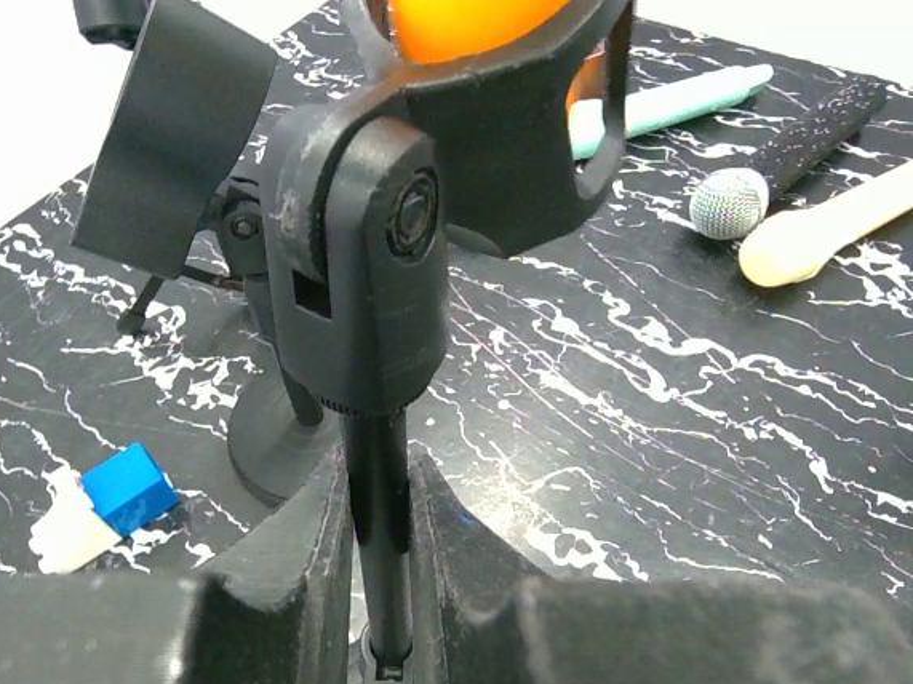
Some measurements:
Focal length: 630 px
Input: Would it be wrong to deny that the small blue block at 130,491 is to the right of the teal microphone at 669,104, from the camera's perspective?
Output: no
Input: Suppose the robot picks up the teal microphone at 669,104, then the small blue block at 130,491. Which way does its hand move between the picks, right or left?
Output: left
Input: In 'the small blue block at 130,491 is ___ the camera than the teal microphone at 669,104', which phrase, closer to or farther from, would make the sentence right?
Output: closer to
